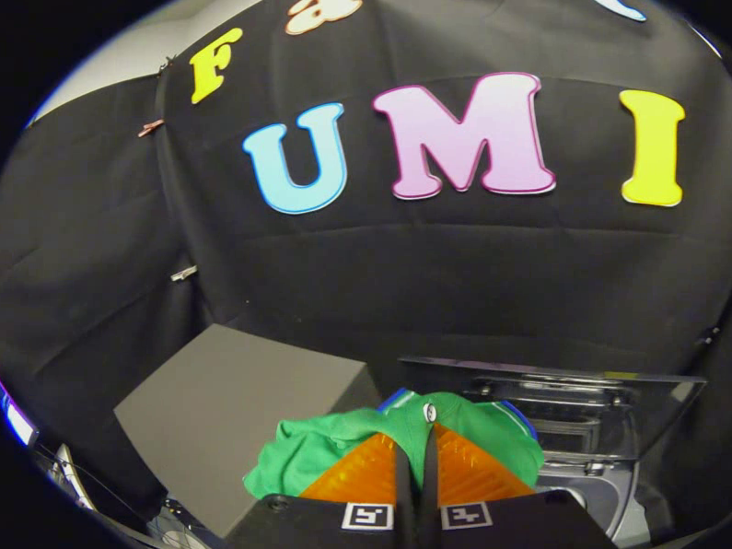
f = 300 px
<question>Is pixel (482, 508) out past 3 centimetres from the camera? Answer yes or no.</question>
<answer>yes</answer>
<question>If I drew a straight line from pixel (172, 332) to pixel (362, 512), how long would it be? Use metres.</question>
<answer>1.232 metres</answer>
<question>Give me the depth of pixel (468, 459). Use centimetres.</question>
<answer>9.1 centimetres</answer>
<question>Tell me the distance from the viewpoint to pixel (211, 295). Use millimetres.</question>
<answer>1202 millimetres</answer>
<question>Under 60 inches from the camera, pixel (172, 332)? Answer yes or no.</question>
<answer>yes</answer>
